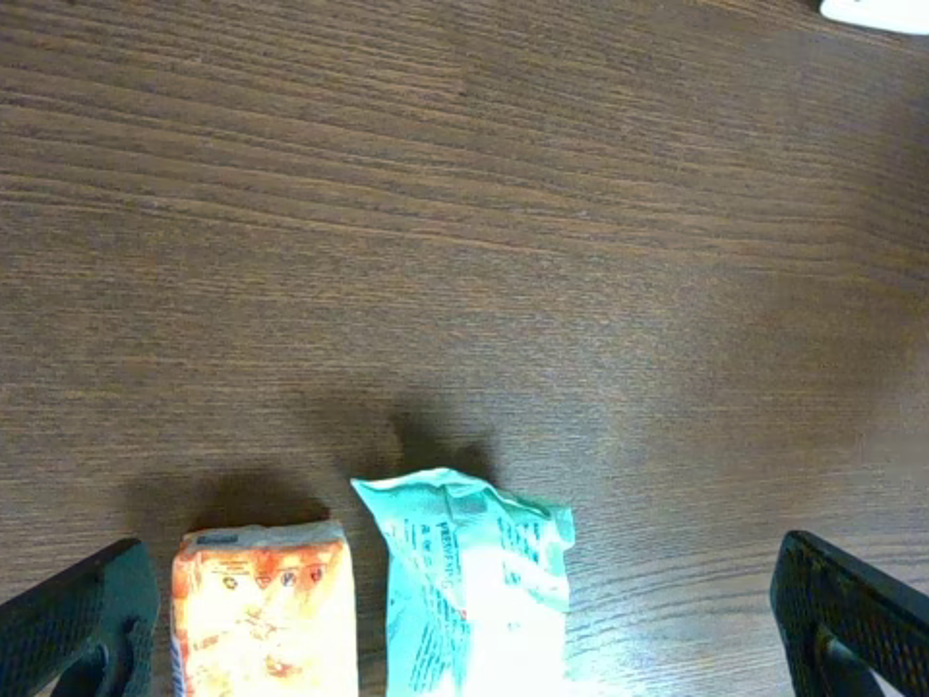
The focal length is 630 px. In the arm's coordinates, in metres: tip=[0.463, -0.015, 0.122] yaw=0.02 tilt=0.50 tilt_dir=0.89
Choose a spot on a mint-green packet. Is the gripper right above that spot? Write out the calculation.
Mint-green packet: pixel (477, 541)
Where the gripper would land: (339, 418)
Error right in the image ≈ 0.035 m
Error up in the image ≈ -0.033 m
Image right, in the arm's axes = (cos(yaw), sin(yaw)) = (cos(0.02), sin(0.02)) = (1.000, 0.020)
Image up, in the arm's axes = (-sin(yaw), cos(yaw)) = (-0.020, 1.000)
Move = error right × image right + error up × image up = 0.035 × (1.000, 0.020) + (-0.033) × (-0.020, 1.000) = (0.036, -0.032) m
Target = tip + move = (0.463, -0.015) + (0.036, -0.032) = (0.499, -0.047) m
Distance to move = √(0.036² + (-0.032)²) = 0.048 m
Lined up (within 0.02 m)? 0.048 ≥ 0.02, so no
